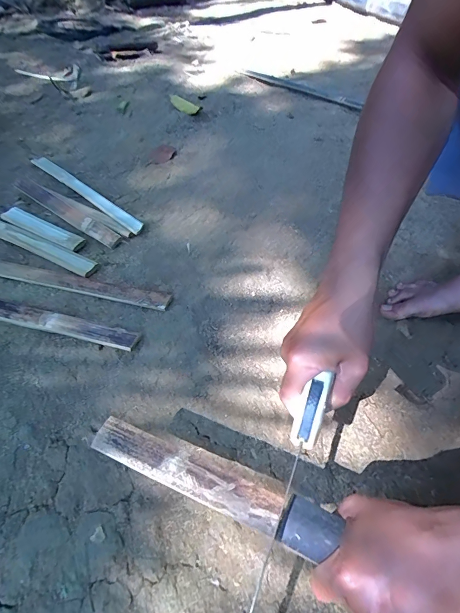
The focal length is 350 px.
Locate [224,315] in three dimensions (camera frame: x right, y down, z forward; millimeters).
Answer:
(-9, 15, 595)

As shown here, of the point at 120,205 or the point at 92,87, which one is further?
the point at 92,87

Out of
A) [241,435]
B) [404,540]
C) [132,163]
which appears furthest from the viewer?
[132,163]

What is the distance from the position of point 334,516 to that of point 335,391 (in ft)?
0.349

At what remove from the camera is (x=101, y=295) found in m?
0.596

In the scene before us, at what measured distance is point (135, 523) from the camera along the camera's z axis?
15.66 inches

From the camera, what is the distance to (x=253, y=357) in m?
0.556

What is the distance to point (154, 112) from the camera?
3.621ft

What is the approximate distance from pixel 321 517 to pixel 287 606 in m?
0.140

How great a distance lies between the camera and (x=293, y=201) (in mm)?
820

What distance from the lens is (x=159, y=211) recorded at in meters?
0.786

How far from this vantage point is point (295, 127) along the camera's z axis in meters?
1.054

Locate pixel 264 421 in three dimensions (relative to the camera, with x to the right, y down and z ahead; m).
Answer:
(0.047, 0.156, 0.479)

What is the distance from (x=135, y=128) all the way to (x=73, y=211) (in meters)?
0.426

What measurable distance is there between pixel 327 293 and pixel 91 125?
3.407 ft

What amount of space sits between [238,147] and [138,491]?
2.869 ft

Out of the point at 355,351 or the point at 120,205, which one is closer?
the point at 355,351

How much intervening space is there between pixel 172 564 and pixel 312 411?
236 millimetres

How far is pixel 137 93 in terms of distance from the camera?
1.214 metres

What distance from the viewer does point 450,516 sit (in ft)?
0.840

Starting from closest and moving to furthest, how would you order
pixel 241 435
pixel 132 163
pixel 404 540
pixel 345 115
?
pixel 404 540 → pixel 241 435 → pixel 132 163 → pixel 345 115

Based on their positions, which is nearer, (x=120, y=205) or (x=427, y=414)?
(x=427, y=414)

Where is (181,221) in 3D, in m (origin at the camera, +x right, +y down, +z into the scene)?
(-0.105, -0.184, 0.759)
